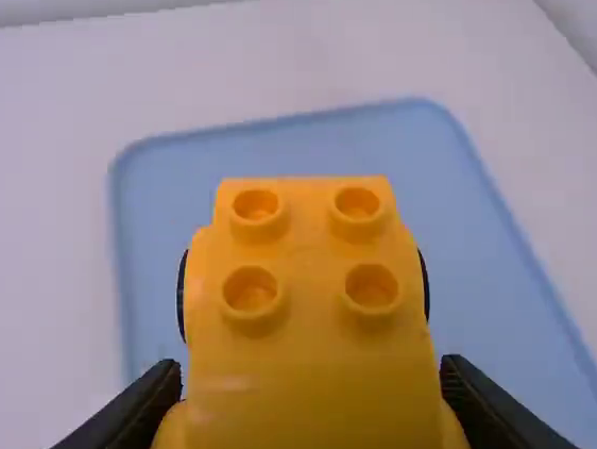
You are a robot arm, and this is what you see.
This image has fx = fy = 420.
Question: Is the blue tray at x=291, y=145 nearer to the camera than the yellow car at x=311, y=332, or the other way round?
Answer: The yellow car.

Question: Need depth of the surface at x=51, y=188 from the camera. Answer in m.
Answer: ~0.295 m.

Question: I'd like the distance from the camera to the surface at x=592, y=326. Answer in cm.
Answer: ~27.0 cm.

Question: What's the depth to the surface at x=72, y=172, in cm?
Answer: ~30.3 cm.

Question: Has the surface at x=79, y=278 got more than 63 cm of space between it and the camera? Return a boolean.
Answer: False

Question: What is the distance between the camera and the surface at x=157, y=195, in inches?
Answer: ~11.5 in.

